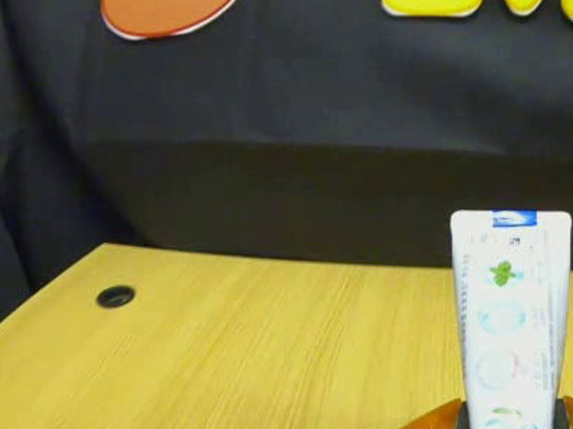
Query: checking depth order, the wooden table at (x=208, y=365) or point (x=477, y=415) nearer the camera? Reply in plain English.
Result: Of the wooden table at (x=208, y=365) and point (x=477, y=415), the shallower in depth is point (x=477, y=415).
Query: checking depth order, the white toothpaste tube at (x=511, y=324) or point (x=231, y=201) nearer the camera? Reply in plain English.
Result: Of the white toothpaste tube at (x=511, y=324) and point (x=231, y=201), the shallower in depth is the white toothpaste tube at (x=511, y=324).
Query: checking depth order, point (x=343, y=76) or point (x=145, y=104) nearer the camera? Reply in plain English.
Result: Of point (x=343, y=76) and point (x=145, y=104), the shallower in depth is point (x=343, y=76).
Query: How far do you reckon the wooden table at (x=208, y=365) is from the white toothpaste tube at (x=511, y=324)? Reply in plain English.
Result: As the crow flies, the wooden table at (x=208, y=365) to the white toothpaste tube at (x=511, y=324) is 12.2 inches.
